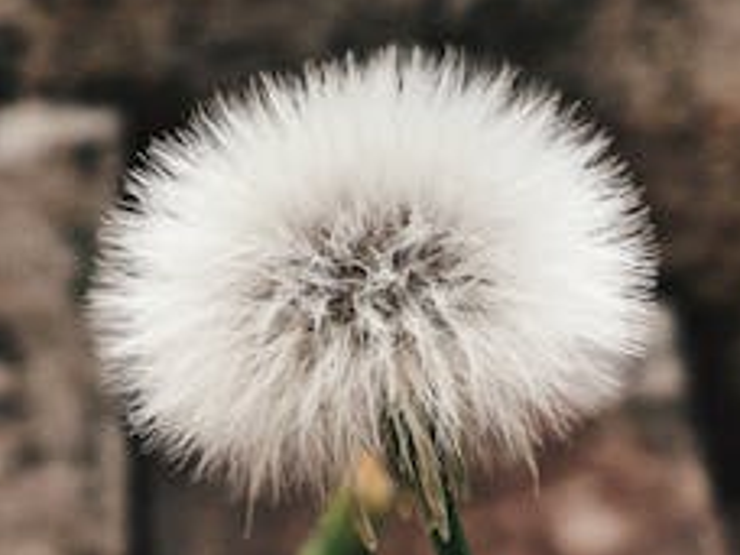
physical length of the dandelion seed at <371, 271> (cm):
2.9
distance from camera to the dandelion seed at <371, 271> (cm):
14.8
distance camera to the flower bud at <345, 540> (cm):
17.4
